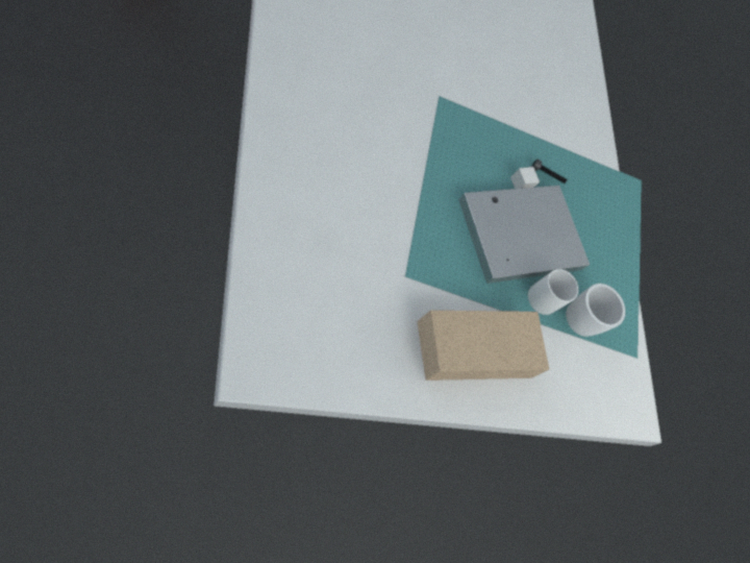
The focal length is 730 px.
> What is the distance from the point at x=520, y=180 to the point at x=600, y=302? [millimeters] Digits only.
229
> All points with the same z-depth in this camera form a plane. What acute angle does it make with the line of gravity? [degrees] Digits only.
59
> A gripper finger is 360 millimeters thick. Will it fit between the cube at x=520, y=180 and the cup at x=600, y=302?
Nope
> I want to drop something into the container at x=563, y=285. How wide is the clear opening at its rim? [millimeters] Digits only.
49
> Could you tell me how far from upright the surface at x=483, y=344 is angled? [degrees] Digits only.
90
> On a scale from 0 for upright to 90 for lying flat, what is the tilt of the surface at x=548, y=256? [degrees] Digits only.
90
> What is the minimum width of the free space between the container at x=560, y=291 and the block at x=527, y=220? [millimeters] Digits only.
12
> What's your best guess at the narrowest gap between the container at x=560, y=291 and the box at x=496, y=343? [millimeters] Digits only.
34
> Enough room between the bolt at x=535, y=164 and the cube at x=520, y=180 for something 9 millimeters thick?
Yep
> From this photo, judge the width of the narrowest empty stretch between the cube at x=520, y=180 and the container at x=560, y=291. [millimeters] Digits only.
159
